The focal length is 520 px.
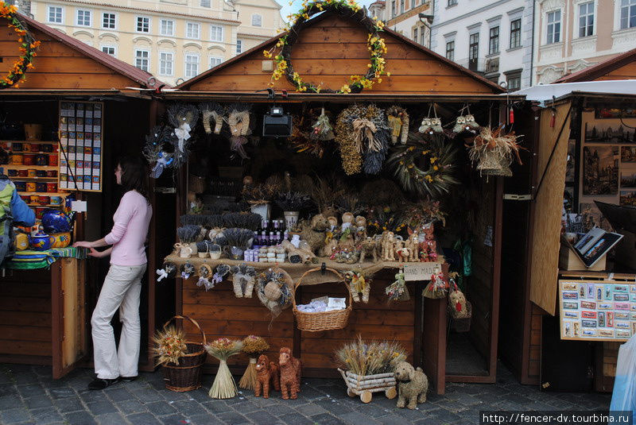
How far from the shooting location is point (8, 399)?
4840mm

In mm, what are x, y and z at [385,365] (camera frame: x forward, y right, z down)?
(5031, 658, 1477)

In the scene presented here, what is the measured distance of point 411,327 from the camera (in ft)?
17.9

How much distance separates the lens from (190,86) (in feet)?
18.7

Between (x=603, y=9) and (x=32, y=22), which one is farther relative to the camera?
(x=603, y=9)

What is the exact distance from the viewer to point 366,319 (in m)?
5.46

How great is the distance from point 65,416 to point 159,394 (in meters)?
0.83

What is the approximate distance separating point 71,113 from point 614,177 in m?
6.24

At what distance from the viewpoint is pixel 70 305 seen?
5289 millimetres

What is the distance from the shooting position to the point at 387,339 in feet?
18.0

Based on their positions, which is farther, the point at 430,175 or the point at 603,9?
the point at 603,9

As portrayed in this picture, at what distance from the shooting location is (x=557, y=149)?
16.3 feet

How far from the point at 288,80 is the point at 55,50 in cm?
255

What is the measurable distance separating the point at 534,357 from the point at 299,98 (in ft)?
11.9

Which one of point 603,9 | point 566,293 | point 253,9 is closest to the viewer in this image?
point 566,293

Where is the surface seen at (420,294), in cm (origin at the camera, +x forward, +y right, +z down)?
(539, 106, 85)

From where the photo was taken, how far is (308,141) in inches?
222

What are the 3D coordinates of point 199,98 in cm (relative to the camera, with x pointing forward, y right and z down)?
(504, -114, -111)

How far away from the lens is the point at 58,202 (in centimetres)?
550

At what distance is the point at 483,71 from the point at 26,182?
1136 inches

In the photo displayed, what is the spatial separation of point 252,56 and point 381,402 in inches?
151

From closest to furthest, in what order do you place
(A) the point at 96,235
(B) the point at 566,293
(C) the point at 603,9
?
(B) the point at 566,293, (A) the point at 96,235, (C) the point at 603,9
